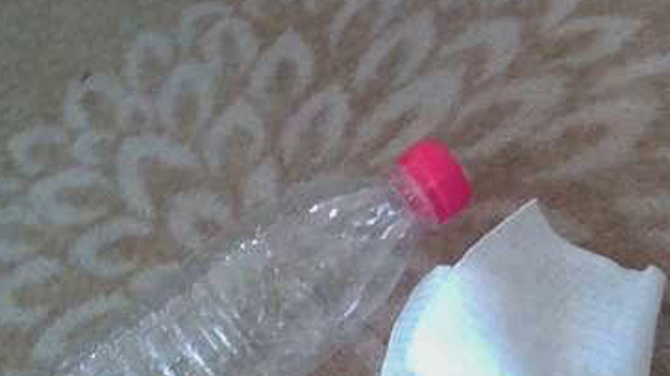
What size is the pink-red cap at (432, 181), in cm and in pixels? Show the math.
True span ≈ 3.1 cm
Edges: (413, 146), (452, 216)
Span in the image = sqrt((452 - 413)^2 + (216 - 146)^2) = 80 px
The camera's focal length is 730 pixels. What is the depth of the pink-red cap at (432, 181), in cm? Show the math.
Distance = focal length * true span / span in the image = 730 * 3.1 / 80 = 28.3 cm
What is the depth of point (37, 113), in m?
0.454
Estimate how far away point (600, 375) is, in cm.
24.6
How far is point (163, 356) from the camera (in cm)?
25.8
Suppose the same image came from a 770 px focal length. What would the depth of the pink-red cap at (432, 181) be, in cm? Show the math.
Distance = focal length * true span / span in the image = 770 * 3.1 / 80 = 29.8 cm
